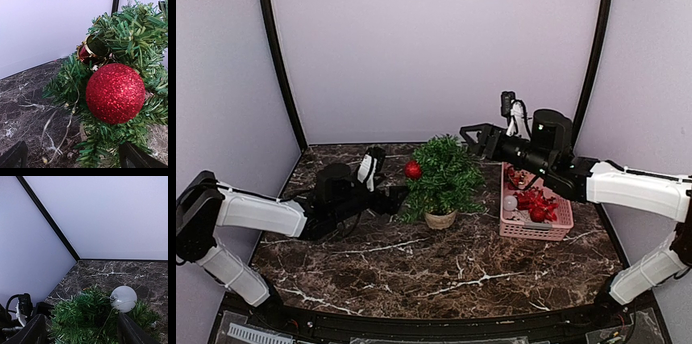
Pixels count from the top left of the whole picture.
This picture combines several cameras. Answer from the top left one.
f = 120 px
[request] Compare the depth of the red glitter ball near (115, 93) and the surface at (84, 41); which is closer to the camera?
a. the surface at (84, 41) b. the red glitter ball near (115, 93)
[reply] b
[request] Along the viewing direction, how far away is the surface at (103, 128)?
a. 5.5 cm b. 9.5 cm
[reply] b
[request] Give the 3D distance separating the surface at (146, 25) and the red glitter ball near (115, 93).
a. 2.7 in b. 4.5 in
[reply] a
